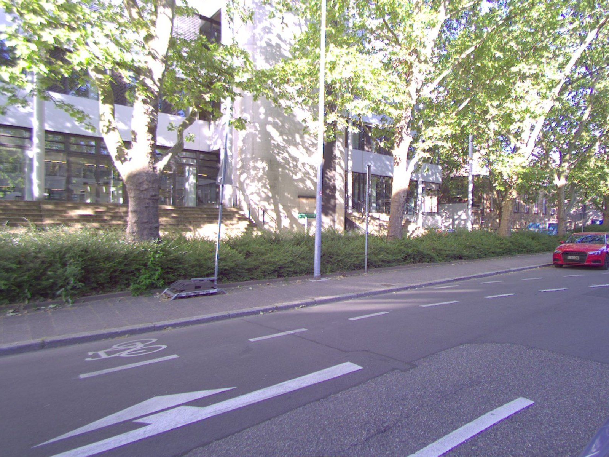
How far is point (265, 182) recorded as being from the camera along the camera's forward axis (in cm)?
1892

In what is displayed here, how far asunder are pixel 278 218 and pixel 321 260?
8.33m

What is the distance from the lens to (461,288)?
9.38 m

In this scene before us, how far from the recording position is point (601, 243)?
46.1 feet

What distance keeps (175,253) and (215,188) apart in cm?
1689

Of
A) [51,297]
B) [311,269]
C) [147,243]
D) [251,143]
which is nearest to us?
[51,297]

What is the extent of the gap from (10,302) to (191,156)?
1672cm

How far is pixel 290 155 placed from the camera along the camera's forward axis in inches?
773

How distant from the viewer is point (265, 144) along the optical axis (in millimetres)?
18884

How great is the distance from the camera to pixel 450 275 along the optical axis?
11.3 m

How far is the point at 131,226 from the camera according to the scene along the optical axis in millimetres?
8371

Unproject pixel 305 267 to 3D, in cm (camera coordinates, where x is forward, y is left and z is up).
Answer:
(1036, -4, -103)

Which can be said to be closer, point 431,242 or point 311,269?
point 311,269

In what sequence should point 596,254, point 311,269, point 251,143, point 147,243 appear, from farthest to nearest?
point 251,143 > point 596,254 > point 311,269 > point 147,243

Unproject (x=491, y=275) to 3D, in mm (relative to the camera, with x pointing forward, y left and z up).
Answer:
(12249, -6192, -1485)

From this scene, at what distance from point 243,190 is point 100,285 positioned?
466 inches

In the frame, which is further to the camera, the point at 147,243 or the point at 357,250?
the point at 357,250

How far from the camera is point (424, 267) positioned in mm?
12933

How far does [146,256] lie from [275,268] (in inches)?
126

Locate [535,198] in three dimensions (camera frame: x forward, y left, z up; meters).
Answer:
(46.56, -29.32, 3.61)

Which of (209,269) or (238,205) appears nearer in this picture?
(209,269)

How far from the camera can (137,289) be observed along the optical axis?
766 centimetres

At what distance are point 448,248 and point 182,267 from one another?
1063 centimetres
